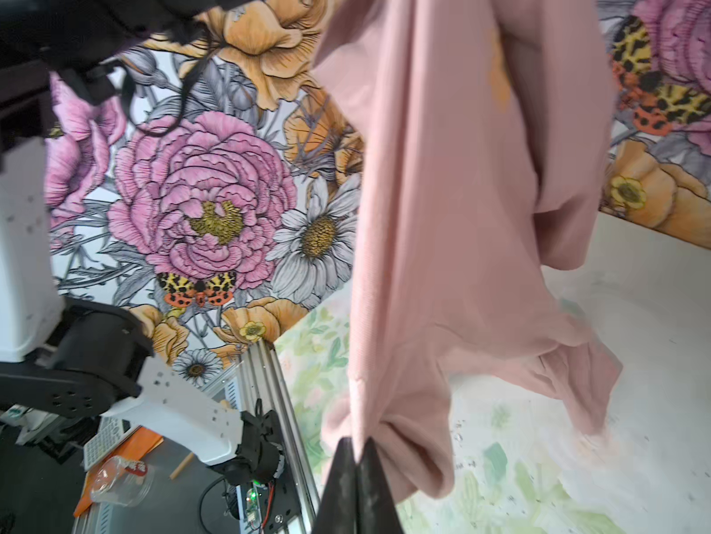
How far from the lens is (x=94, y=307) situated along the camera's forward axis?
276 millimetres

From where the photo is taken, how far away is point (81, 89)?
16.6 cm

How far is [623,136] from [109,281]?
938mm

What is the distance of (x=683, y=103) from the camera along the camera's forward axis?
1.311ft

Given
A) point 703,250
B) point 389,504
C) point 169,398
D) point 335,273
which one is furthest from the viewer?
point 335,273

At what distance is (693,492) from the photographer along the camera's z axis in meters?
0.311

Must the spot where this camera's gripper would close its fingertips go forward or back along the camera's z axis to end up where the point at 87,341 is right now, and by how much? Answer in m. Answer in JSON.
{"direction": "forward", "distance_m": 0.164}

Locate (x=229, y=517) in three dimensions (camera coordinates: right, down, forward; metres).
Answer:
(-0.231, 0.431, 0.526)

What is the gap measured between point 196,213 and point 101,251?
6.96 inches

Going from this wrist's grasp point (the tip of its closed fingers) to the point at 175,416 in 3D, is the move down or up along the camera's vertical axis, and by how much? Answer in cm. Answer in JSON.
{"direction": "down", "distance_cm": 9.9}

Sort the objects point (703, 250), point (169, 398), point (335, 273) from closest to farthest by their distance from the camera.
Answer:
point (169, 398)
point (703, 250)
point (335, 273)

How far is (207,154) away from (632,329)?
743mm

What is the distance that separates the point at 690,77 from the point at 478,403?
0.480 m

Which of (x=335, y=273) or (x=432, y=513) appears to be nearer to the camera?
(x=432, y=513)

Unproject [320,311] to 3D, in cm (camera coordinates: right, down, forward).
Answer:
(-8.9, 10.9, 75.5)

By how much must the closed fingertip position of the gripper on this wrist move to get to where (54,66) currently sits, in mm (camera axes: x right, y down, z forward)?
(-148, -148, 62)

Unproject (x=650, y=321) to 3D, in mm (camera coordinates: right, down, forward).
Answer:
(424, 74, 425)

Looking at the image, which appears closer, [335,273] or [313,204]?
[313,204]

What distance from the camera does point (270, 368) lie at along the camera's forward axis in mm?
712

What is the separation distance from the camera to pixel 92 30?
0.144 meters

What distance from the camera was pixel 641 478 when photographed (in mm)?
333

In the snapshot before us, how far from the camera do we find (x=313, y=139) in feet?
2.070

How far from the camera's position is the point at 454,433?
1.467ft

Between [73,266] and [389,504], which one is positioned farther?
[73,266]

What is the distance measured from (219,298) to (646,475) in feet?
2.513

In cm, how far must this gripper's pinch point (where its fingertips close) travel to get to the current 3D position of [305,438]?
53.7

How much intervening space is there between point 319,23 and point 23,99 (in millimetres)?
506
